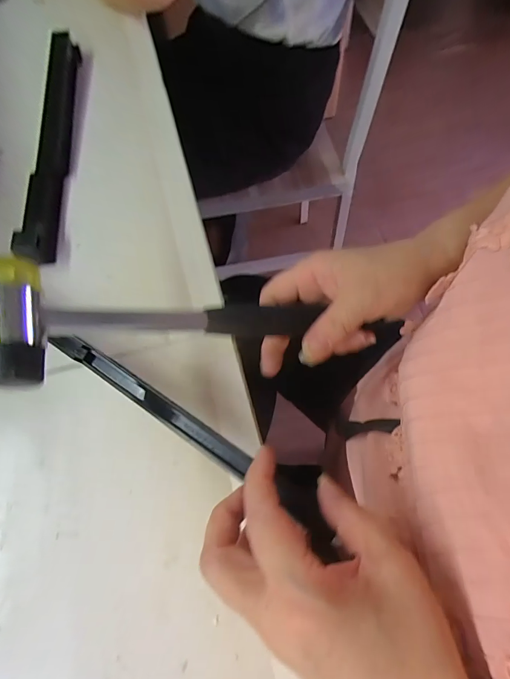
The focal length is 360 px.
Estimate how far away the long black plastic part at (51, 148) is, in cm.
34.0
